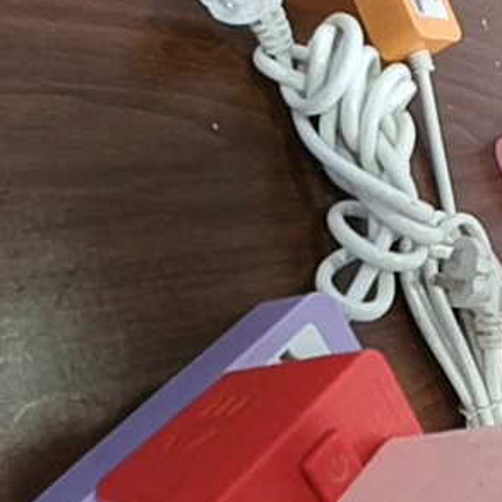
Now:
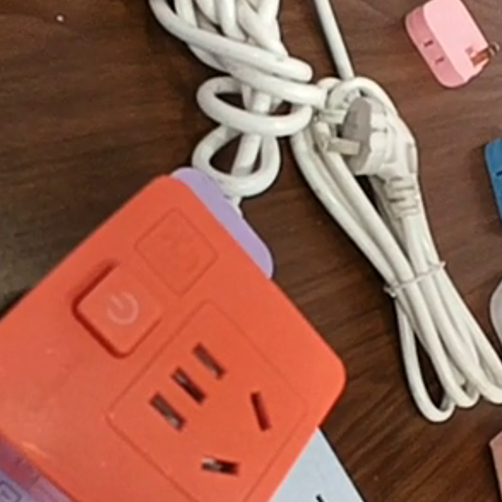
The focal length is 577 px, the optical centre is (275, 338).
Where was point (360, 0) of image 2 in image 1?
[461, 126]
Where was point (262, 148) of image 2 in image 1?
[380, 277]
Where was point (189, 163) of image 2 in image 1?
[314, 282]
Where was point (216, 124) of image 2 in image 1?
[339, 246]
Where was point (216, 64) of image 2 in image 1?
[348, 189]
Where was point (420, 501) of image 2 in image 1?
out of view
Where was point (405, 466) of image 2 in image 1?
out of view
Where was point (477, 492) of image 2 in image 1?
out of view
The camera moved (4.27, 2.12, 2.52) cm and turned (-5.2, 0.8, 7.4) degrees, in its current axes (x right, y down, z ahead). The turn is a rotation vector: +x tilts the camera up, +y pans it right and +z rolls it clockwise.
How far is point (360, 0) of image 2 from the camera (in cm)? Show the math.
Same point in image 1: (461, 126)
Lens distortion: too large to triangulate
Depth ~ 29.7 cm
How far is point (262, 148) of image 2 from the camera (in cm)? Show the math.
Same point in image 1: (380, 277)
Lens distortion: too large to triangulate
Depth ~ 21.2 cm
